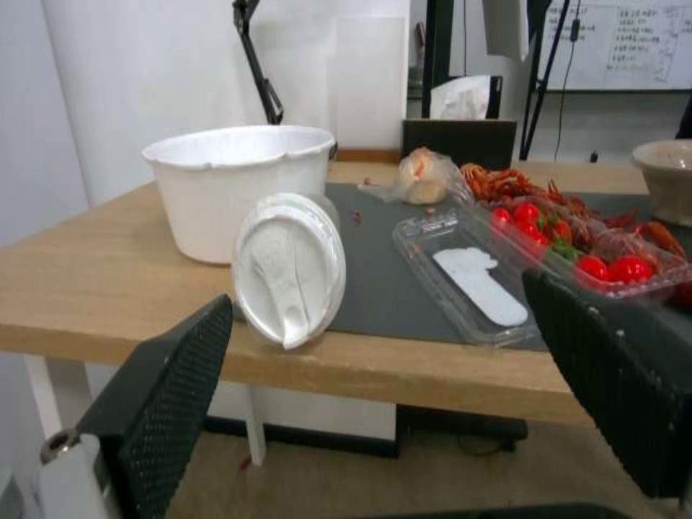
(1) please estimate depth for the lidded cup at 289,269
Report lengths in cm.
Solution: roughly 25.5cm
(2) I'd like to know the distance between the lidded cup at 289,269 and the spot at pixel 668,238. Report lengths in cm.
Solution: roughly 36.7cm
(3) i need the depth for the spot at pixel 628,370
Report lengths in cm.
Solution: roughly 7.3cm
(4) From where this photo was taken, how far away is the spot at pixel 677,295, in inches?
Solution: roughly 11.9in
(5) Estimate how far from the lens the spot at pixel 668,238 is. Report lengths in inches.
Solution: roughly 13.3in
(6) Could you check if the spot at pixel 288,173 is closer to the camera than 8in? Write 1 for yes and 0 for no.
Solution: 0
